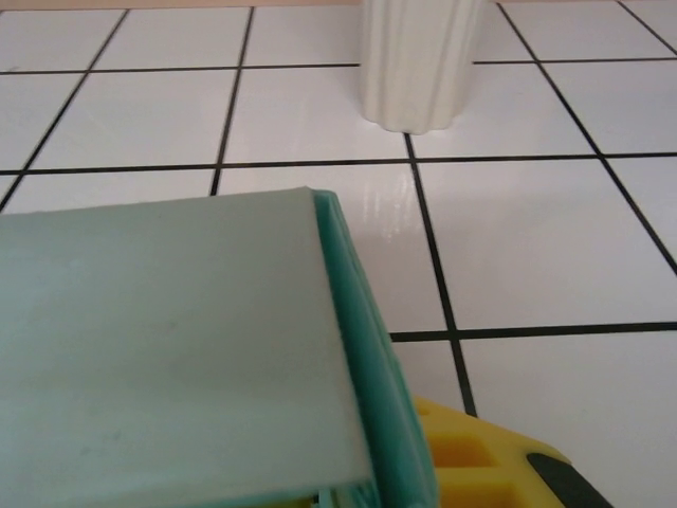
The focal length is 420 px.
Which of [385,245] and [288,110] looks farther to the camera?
[288,110]

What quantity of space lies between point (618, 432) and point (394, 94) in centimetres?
17.2

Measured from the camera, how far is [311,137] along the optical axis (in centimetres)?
22.8

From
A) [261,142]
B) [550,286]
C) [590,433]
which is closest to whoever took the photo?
[590,433]

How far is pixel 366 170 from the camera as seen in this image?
210 mm

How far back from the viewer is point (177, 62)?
0.915ft

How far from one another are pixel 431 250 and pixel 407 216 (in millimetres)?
21

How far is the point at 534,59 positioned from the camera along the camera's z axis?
0.930 ft

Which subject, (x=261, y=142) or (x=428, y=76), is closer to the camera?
(x=428, y=76)

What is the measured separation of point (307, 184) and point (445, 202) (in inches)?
2.63

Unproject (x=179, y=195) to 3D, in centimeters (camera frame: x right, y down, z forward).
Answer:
(-7.6, -3.0, 20.0)

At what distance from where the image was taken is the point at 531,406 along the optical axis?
137 millimetres

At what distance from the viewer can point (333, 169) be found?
0.693 feet

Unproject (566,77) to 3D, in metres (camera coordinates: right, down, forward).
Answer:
(0.147, -0.116, 0.267)

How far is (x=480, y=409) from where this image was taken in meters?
0.137

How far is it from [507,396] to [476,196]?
0.317 feet

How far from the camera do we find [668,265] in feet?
0.569
